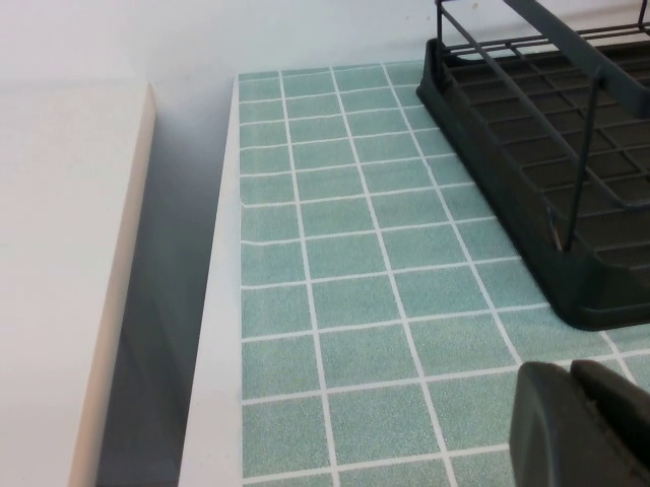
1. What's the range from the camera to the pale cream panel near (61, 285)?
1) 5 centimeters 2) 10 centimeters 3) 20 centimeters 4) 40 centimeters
4
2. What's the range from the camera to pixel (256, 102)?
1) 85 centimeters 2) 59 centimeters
2
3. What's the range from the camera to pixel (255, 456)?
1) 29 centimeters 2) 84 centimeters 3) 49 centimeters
1
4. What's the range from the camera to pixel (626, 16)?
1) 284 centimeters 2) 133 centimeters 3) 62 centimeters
3
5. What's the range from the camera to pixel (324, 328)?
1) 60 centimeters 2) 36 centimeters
2
